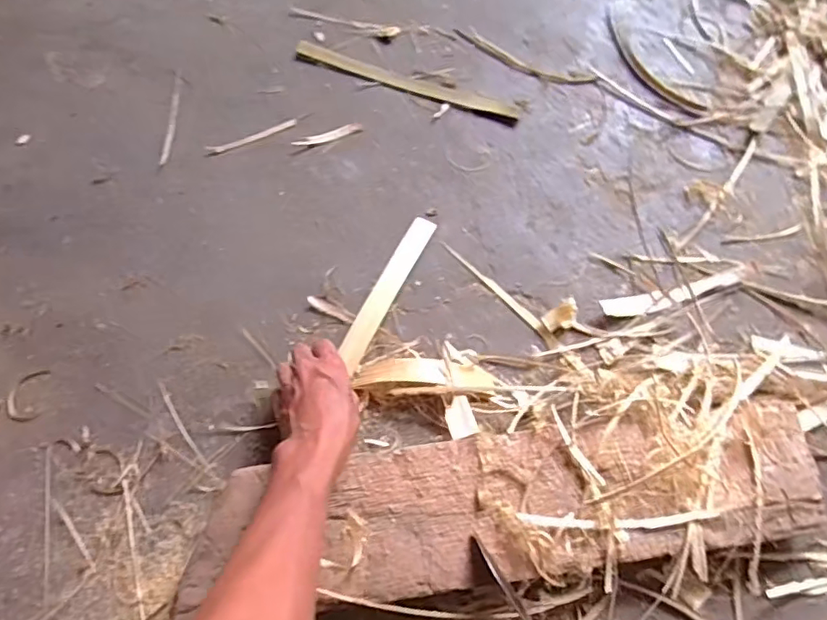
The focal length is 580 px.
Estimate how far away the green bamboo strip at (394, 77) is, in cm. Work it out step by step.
Edges: (295, 48), (520, 117)
Actual size ≈ 30.6 cm
Apparent size = √((520 − 295)² + (117 − 48)²) = 235 px
Distance from the camera = focal length × actual size / apparent size = 580 × 30.6 / 235 = 75.5 cm
